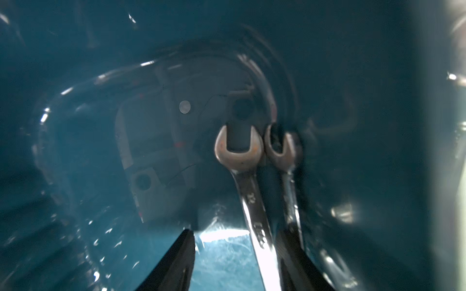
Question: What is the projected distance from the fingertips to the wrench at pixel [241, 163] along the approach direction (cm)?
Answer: Still 1.1 cm.

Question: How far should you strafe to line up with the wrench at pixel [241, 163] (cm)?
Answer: I'd say 0.4 cm right.

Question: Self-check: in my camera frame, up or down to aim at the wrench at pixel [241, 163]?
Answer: Head up to aim at the wrench at pixel [241, 163].

